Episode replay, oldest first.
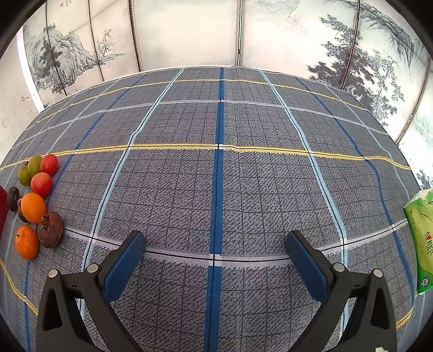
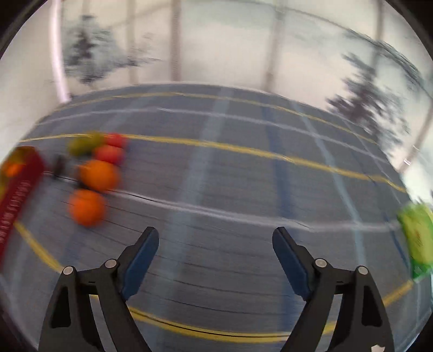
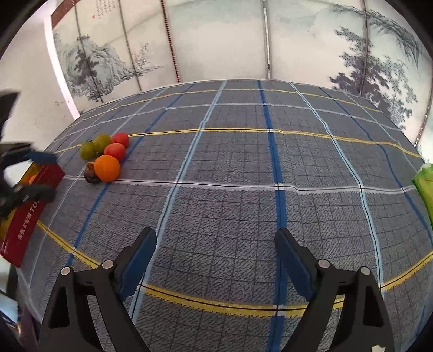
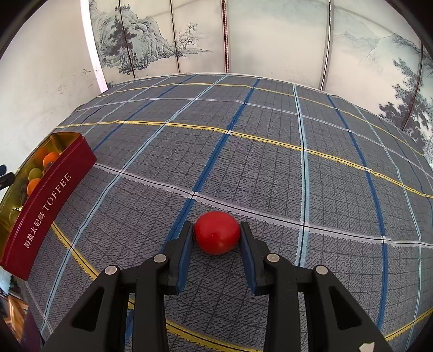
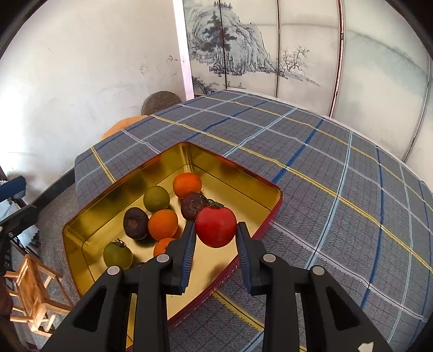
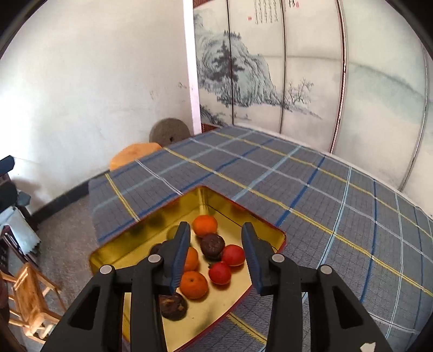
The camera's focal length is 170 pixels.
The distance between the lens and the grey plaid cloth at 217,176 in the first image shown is 6 inches.
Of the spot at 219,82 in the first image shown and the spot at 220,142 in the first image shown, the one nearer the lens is the spot at 220,142 in the first image shown.
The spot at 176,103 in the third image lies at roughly 14 inches from the camera.
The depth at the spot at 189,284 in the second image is 5 inches.
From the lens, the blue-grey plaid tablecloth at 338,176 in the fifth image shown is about 10 inches away.
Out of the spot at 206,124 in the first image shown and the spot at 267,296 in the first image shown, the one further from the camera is the spot at 206,124 in the first image shown.
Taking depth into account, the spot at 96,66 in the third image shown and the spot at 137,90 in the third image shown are 20 inches apart.
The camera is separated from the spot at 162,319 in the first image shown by 3 inches.
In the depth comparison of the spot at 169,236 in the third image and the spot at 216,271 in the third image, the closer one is the spot at 216,271 in the third image.
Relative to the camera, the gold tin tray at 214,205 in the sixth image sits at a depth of 12 inches.
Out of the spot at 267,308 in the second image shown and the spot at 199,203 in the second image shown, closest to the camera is the spot at 267,308 in the second image shown.
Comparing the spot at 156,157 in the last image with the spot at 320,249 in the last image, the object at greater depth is the spot at 156,157 in the last image.
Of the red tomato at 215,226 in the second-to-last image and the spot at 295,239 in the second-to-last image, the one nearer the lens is the red tomato at 215,226 in the second-to-last image.
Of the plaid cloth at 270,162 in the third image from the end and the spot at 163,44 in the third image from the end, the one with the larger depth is the spot at 163,44 in the third image from the end.
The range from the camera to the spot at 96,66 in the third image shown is 35 inches.
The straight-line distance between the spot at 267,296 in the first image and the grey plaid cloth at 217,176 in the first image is 4 inches.
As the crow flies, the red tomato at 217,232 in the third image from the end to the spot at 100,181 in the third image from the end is 7 inches.
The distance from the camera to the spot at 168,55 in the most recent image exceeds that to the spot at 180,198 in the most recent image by 39 inches.
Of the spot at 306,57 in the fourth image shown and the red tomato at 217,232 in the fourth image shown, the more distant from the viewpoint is the spot at 306,57 in the fourth image shown.
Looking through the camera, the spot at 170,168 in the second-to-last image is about 10 inches away.
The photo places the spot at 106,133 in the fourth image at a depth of 10 inches.
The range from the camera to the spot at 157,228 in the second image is 6 inches.
